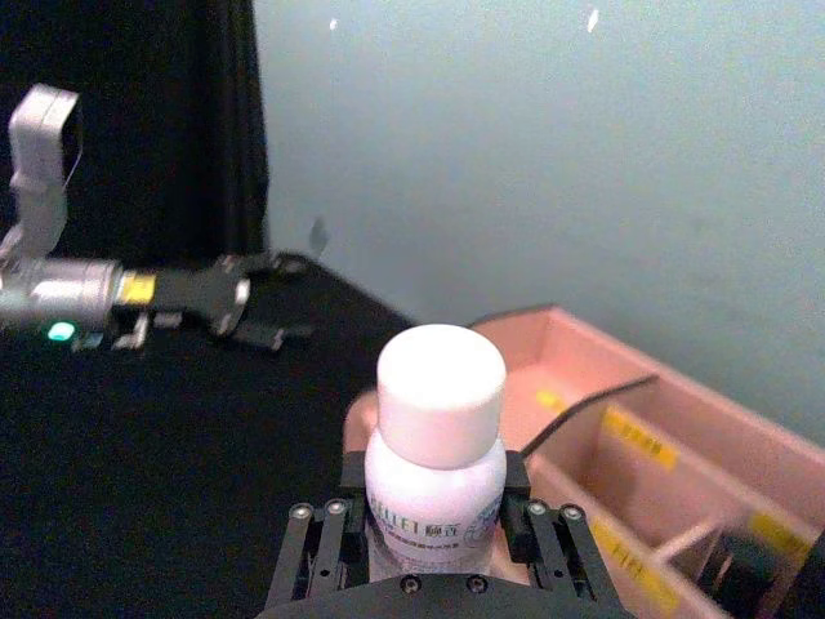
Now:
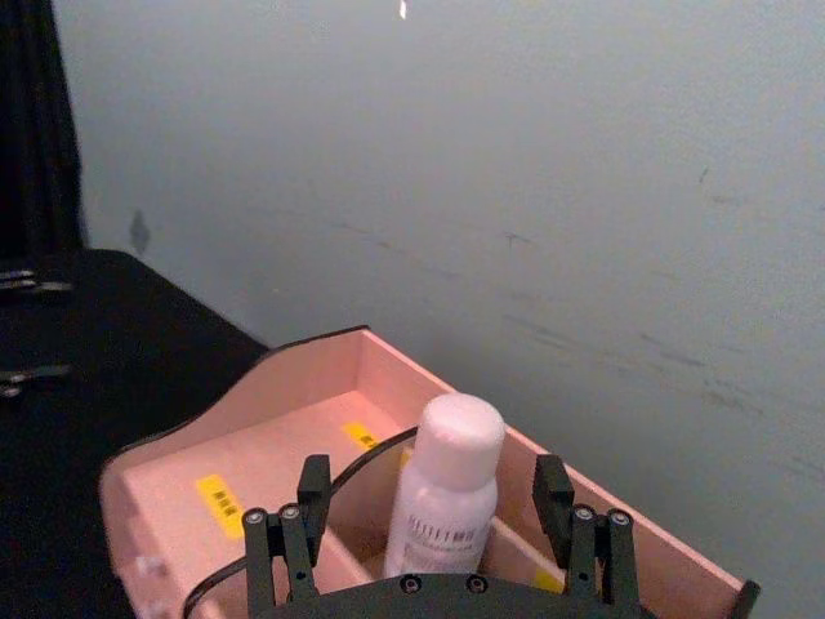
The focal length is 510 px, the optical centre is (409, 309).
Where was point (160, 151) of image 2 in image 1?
[344, 164]
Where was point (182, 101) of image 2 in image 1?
[367, 119]
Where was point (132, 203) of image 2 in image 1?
[313, 211]
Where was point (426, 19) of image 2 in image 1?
[615, 27]
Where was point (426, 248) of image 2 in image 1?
[606, 236]
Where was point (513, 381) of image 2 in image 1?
[696, 361]
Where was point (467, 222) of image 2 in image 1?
[651, 210]
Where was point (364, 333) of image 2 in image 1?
[552, 310]
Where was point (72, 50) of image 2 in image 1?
[271, 86]
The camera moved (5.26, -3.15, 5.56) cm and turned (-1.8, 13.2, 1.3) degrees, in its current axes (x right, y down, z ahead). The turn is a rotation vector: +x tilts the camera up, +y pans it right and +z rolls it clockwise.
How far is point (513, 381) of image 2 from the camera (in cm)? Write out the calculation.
Same point in image 1: (696, 361)
Lens distortion: small
With the camera's turn undone = (696, 361) rotated by (1.8, -13.2, -1.3) degrees = (557, 336)
Shift in y = 336 - 381 = -45 px
Pixels from centre = 336 - 309 = 27 px
Depth = (focal length * move down - pixels from centre * move ahead) / shift = (510 * (-3.15) - 27 * 5.56) / (-45) = (-1606.5 - 150.12) / (-45) = -1756.62 / (-45) = 39.0 cm
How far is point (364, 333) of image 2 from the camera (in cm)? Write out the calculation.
Same point in image 1: (552, 310)
Lens distortion: small
With the camera's turn undone = (552, 310) rotated by (1.8, -13.2, -1.3) degrees = (431, 292)
Shift in x = 431 - 364 = 67 px
Pixels from centre = 431 - 409 = 22 px
Depth = (focal length * move right - pixels from centre * move ahead) / shift = (510 * 5.26 - 22 * 5.56) / 67 = (2682.6 - 122.32) / 67 = 2560.28 / 67 = 38.2 cm
